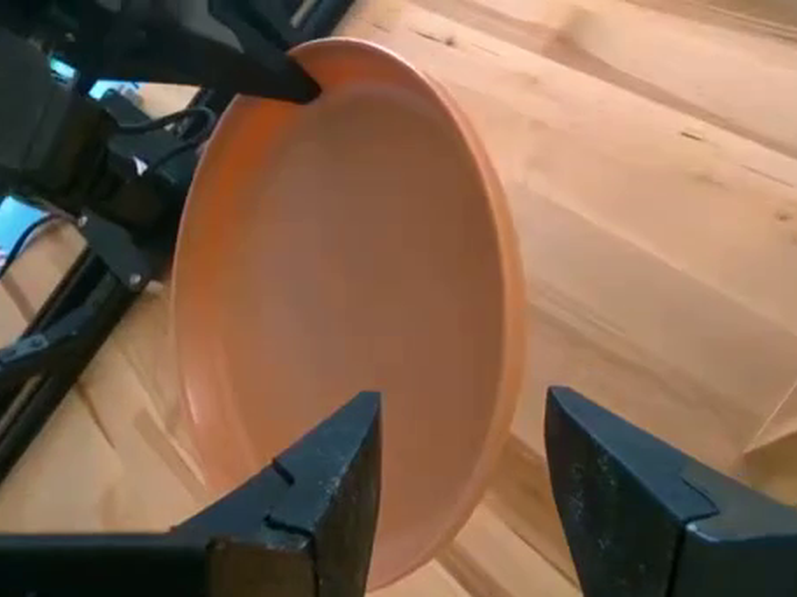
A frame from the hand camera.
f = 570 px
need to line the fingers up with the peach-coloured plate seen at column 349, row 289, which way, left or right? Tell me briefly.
Left, no doubt.
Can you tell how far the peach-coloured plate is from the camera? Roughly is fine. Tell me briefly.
20 cm from the camera.
